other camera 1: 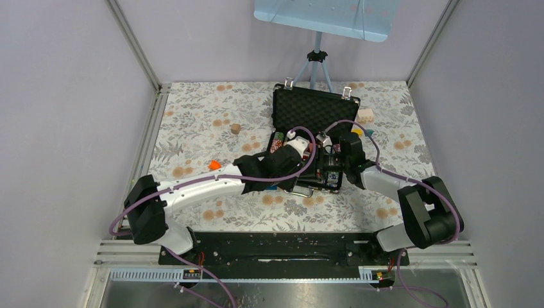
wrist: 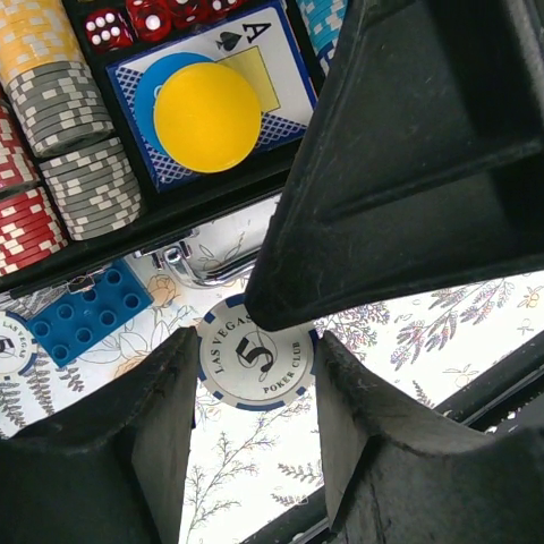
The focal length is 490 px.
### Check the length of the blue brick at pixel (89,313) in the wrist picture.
approx. 6.3 centimetres

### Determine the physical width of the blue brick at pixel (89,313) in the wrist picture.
approx. 2.9 centimetres

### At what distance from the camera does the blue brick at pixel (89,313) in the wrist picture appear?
approx. 26.2 centimetres

